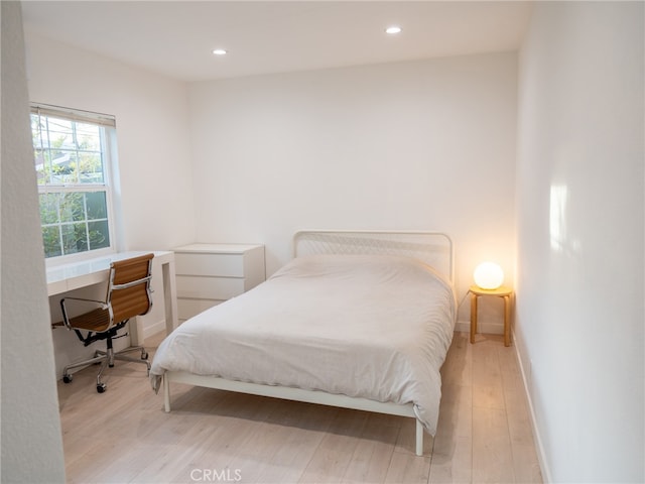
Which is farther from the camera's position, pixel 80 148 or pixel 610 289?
pixel 80 148

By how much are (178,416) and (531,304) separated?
2220 mm

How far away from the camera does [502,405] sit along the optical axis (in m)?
2.84

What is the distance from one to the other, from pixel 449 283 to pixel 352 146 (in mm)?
1540

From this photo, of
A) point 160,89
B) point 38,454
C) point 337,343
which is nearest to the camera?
point 38,454

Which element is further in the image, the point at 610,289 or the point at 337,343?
the point at 337,343

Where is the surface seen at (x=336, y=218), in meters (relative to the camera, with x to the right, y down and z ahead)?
(0.13, -0.23, 4.49)

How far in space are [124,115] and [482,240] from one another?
3.28m

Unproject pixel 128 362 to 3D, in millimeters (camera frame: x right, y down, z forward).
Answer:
(-1542, 957, 3693)

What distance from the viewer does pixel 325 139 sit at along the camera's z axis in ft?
14.6

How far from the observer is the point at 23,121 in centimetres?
53

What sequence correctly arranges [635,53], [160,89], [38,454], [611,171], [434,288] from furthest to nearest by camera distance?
[160,89], [434,288], [611,171], [635,53], [38,454]

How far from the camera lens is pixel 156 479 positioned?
218cm

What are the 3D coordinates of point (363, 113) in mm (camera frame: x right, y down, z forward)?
(376, -1185, 4285)

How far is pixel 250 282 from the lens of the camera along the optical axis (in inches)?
176

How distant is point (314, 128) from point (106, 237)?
2111 millimetres

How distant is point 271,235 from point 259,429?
2.39 meters

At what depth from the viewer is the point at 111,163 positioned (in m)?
3.93

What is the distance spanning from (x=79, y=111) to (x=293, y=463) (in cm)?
296

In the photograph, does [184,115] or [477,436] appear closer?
[477,436]

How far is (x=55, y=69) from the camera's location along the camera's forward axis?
10.9ft

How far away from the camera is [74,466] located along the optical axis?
7.54ft

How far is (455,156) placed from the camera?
408 centimetres
